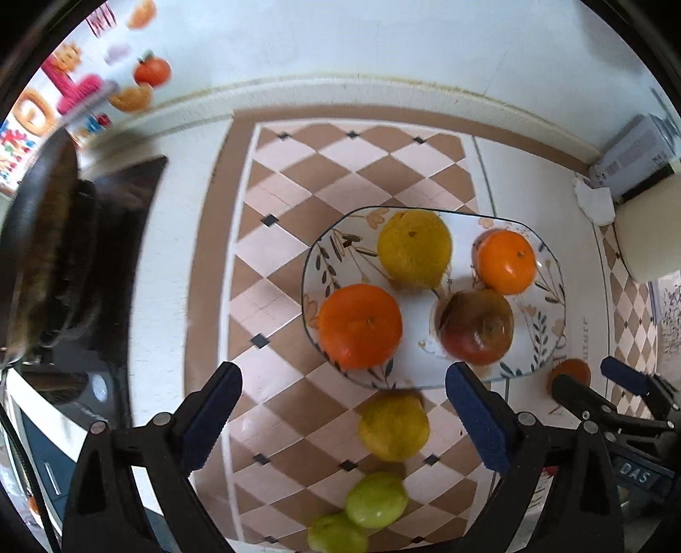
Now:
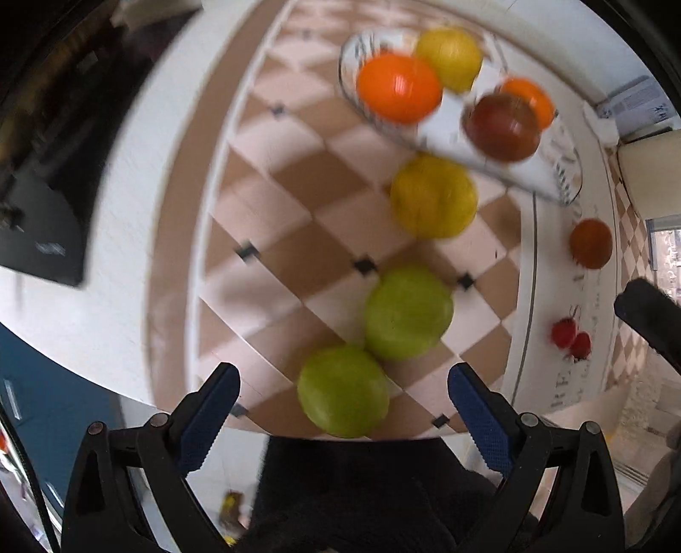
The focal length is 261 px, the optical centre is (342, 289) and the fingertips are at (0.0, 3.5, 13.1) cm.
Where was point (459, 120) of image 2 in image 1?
[430, 321]
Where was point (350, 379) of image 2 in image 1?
[341, 536]
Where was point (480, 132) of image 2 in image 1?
[450, 346]
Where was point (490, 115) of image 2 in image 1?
[458, 335]
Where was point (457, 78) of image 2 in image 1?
[425, 273]
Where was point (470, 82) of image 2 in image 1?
[440, 274]
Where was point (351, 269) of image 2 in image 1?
[338, 468]
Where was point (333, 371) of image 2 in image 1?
[330, 532]
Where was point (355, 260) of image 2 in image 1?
[340, 463]
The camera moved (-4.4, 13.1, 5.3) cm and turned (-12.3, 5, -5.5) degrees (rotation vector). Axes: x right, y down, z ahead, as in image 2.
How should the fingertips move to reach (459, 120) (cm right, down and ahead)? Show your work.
Match in image 1: (430, 321)
Lens distortion: too large to triangulate
Estimated depth ≈ 17.7 cm
Right of the camera ≈ 10.3 cm
Down from the camera ≈ -14.8 cm
Offset = (right, down, depth) − fingertips = (10.3, -14.8, 17.7) − (0.0, 3.5, 13.1) = (10.3, -18.3, 4.6) cm
Would the fingertips close on that exact spot? no
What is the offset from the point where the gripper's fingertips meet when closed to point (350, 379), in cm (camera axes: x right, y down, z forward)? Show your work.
Match in image 1: (341, 536)
Lens distortion: too large to triangulate
Estimated depth ≈ 13.6 cm
Right of the camera ≈ 0.4 cm
Down from the camera ≈ 4.9 cm
Offset = (right, down, depth) − fingertips = (0.4, 4.9, 13.6) − (0.0, 3.5, 13.1) = (0.4, 1.4, 0.5) cm
Would the fingertips close on that exact spot? maybe
